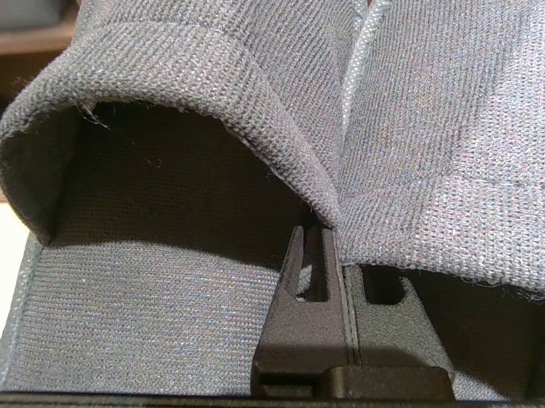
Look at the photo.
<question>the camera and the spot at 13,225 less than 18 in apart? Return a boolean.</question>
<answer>false</answer>
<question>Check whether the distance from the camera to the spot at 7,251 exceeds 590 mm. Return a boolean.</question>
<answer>true</answer>
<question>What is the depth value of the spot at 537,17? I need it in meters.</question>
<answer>That's 0.125 m.</answer>
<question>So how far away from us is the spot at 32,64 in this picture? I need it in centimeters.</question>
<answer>Close to 112.5 cm.</answer>
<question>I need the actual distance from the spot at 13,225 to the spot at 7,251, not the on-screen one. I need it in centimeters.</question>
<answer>Approximately 7.0 cm.</answer>
